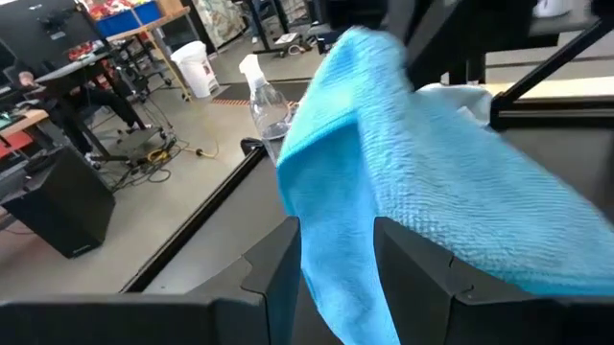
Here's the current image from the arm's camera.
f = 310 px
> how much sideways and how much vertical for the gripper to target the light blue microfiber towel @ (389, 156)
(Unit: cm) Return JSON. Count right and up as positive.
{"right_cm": 1.9, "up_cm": 2.3}
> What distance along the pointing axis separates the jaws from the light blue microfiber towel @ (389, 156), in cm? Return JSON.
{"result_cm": 1.5}
